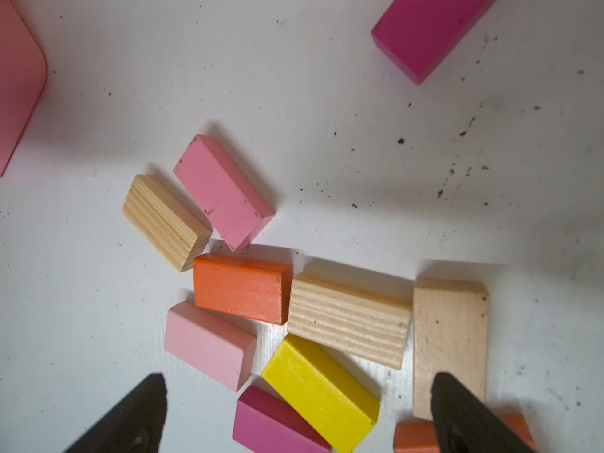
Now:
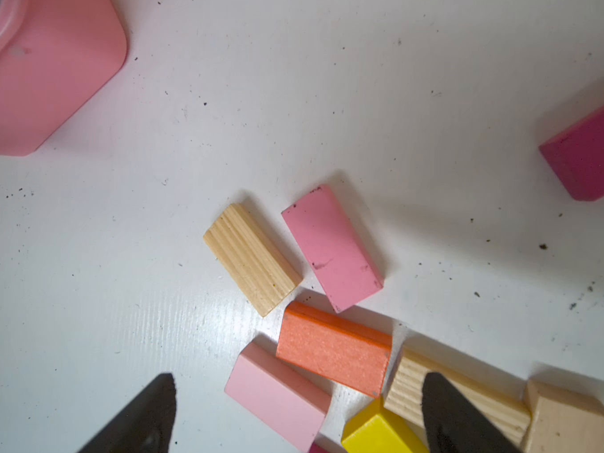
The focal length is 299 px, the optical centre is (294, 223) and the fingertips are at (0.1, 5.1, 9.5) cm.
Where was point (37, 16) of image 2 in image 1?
out of view
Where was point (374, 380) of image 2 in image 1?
[274, 308]
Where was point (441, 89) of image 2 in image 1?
[284, 16]
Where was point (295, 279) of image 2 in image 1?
[200, 231]
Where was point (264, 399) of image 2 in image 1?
[194, 347]
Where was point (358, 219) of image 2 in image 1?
[243, 162]
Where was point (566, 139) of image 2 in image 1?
[380, 22]
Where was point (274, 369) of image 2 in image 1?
[200, 320]
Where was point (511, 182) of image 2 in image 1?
[360, 85]
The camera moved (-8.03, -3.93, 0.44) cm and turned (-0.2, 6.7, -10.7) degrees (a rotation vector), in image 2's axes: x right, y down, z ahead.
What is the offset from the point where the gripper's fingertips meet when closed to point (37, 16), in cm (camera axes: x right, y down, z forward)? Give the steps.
Match in image 1: out of view, so can't triangulate
Estimated depth ≈ 15.6 cm
Right of the camera ≈ -13.5 cm
Down from the camera ≈ -10.1 cm
From the fingertips = (right, down, depth) − fingertips = (-13.5, -10.1, 15.6) − (0.1, 5.1, 9.5) = (-13.6, -15.2, 6.1) cm
Would the fingertips close on that exact spot? no
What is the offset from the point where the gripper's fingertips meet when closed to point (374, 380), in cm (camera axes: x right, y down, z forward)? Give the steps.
Match in image 1: (274, 308)
Lens distortion: small
Without the rotation = (274, 308) rotated by (0.2, -6.7, 10.7) degrees = (223, 300)
Disparity in x = 223 − 374 = -151 px
Pixels from centre = 223 − 294 = -71 px
Depth = (focal length × move right − pixels from centre × move ahead) ÷ disparity = (299 × (-8.03) − (-71) × 0.44) ÷ (-151) = (-2400.97 − (-31.24)) ÷ (-151) = -2369.73 ÷ (-151) = 15.7 cm
Right of the camera ≈ 4.2 cm
Down from the camera ≈ 7.7 cm
From the fingertips = (right, down, depth) − fingertips = (4.2, 7.7, 15.7) − (0.1, 5.1, 9.5) = (4.1, 2.6, 6.2) cm
Would the fingertips close on that exact spot? no
